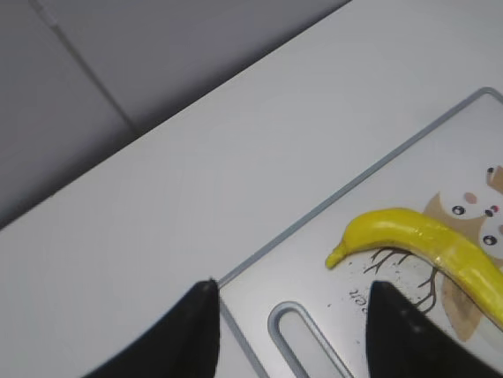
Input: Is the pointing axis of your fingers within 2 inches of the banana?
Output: Nope.
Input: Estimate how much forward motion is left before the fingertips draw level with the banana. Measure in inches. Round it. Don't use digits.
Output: Ten inches.
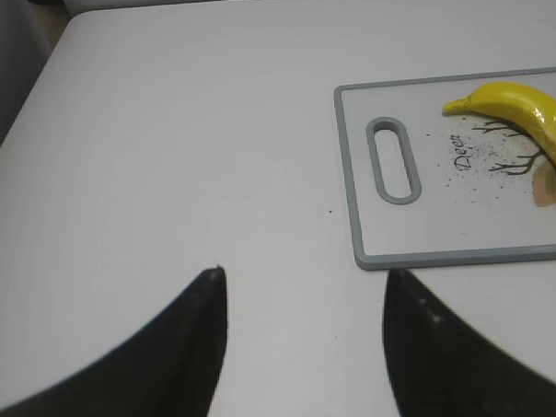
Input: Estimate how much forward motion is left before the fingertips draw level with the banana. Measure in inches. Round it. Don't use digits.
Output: Twelve inches.
